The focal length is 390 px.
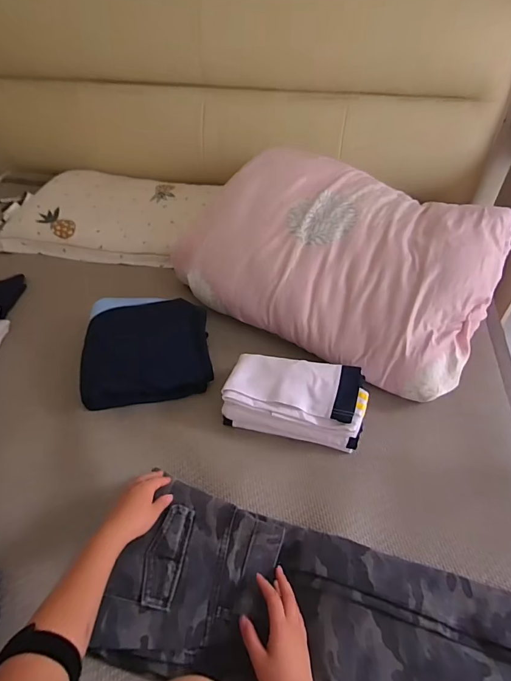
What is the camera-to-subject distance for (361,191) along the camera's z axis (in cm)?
93.7

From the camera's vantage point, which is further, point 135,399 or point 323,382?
point 135,399

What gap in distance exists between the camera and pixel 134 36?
5.599 feet

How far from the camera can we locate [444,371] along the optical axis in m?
0.74

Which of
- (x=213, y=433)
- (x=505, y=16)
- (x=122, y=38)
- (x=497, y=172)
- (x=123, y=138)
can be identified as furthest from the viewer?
(x=123, y=138)

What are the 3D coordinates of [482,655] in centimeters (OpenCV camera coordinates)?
(29.5, 41.0, 49.0)

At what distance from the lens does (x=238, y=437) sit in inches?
29.33

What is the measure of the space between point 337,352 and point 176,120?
5.338 ft

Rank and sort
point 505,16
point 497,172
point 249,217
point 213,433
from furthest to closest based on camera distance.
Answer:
point 497,172 > point 505,16 > point 249,217 > point 213,433

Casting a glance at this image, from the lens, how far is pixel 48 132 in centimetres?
176.6

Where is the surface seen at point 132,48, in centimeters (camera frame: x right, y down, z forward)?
(-53.0, -126.6, 172.9)

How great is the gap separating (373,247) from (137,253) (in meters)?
0.69

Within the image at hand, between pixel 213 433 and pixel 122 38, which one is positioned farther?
pixel 122 38

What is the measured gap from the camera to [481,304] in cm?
76.1

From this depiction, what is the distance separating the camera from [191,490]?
623 mm

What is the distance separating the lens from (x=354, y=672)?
48.3cm

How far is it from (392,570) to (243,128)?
141.0cm

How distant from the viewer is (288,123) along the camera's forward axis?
1.36m

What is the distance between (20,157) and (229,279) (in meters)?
1.46

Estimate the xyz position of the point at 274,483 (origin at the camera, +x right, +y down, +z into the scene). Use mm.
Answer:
(35, 251, 672)

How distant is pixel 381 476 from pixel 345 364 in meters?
0.23

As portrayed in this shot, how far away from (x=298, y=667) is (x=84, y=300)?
3.025 ft

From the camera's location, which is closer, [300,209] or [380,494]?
[380,494]
